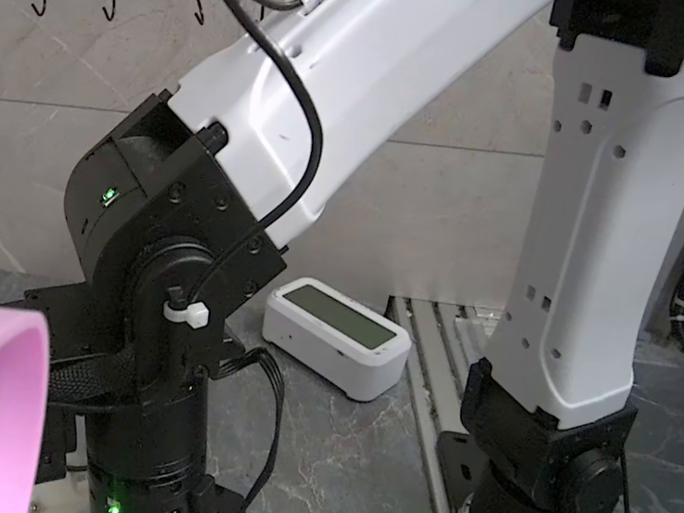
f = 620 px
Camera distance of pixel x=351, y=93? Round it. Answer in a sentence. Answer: Seen from the camera, pixel x=351, y=93 lies at a depth of 23cm.
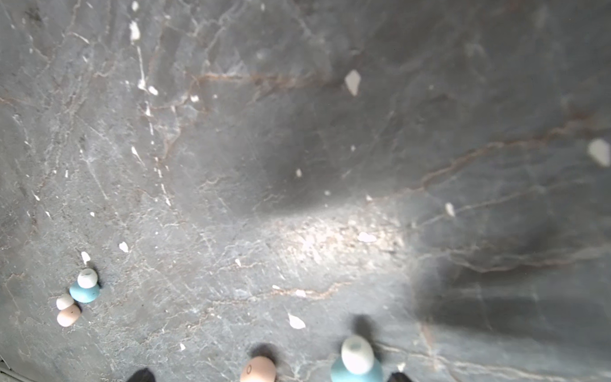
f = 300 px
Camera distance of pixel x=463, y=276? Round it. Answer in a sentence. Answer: Seen from the camera, pixel x=463, y=276 lies at a depth of 10cm.
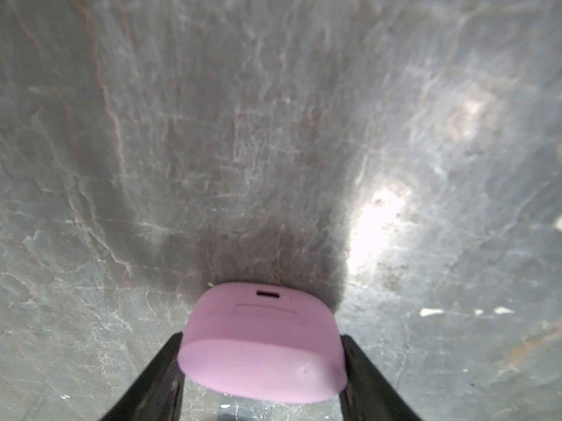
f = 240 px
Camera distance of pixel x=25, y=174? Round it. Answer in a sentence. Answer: Seen from the camera, pixel x=25, y=174 lies at a depth of 7cm.
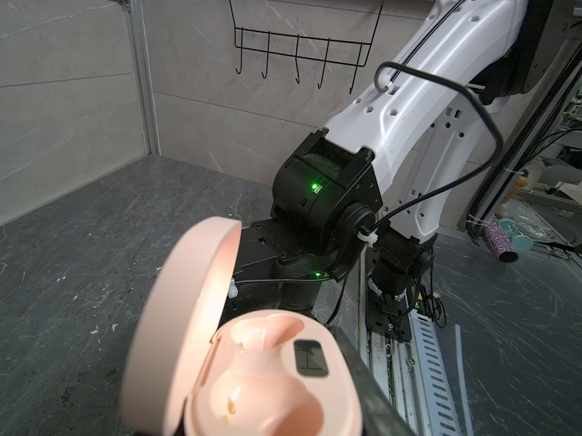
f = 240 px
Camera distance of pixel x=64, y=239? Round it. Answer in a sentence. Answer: Seen from the camera, pixel x=64, y=239 lies at a depth of 45cm.
